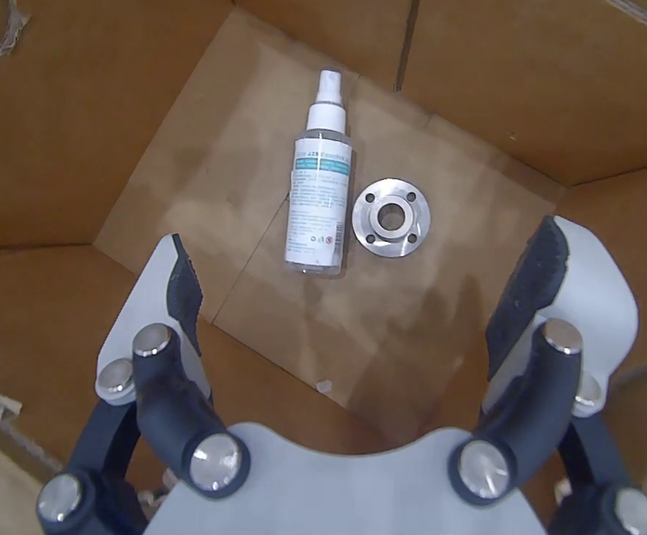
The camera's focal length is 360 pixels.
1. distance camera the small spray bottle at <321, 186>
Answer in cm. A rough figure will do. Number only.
23
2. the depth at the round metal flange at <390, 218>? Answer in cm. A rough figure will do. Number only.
25
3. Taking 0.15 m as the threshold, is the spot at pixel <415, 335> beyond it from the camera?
Yes.
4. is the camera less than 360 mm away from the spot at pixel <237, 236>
Yes.
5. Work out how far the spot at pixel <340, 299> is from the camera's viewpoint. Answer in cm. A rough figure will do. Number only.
27
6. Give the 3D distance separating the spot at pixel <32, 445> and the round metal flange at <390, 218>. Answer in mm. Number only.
215
